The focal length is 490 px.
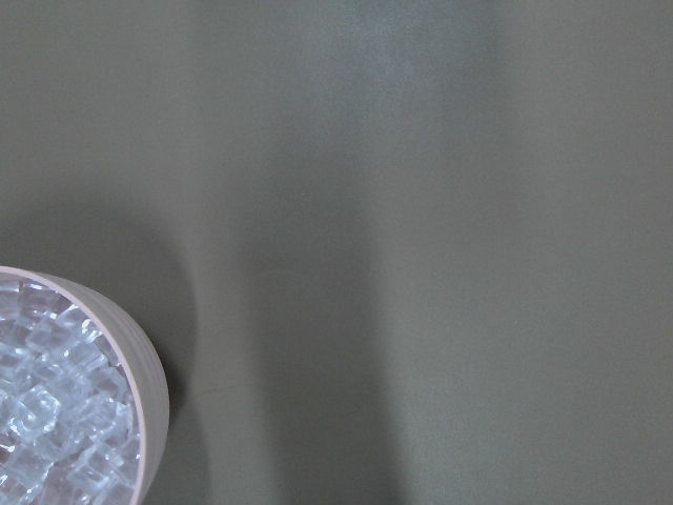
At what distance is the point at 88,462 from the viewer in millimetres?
319

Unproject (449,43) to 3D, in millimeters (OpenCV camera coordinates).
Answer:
(77, -143, 336)

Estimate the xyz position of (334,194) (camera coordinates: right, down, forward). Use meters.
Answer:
(-0.002, -0.041, 0.350)

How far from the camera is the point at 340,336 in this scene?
0.351 m

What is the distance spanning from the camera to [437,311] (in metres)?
0.340

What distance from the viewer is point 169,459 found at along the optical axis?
374 mm

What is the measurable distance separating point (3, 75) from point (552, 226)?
1.435 ft

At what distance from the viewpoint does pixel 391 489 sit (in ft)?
1.140

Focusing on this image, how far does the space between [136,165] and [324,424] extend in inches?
9.50

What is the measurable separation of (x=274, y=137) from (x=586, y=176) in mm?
216

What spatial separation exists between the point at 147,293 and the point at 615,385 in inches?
13.38

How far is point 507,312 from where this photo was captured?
33.3 centimetres

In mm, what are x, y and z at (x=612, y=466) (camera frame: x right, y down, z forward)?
(184, 145, 325)

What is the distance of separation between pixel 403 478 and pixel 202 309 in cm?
19.1

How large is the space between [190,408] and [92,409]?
0.073 meters

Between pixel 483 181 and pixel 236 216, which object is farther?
pixel 236 216

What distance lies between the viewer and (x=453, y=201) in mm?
337

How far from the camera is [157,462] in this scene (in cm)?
30.7

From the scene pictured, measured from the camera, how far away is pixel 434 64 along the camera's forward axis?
1.107ft

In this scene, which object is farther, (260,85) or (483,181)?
(260,85)
